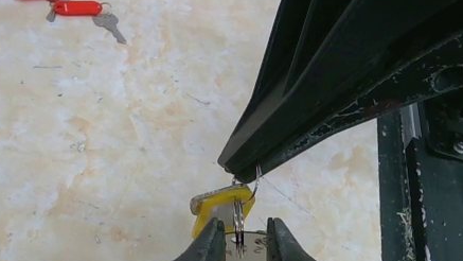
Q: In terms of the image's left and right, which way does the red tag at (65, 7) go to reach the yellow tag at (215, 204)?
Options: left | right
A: right
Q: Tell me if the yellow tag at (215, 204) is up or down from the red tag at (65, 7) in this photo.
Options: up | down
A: down
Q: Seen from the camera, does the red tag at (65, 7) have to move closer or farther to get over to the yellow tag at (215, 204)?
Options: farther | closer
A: closer
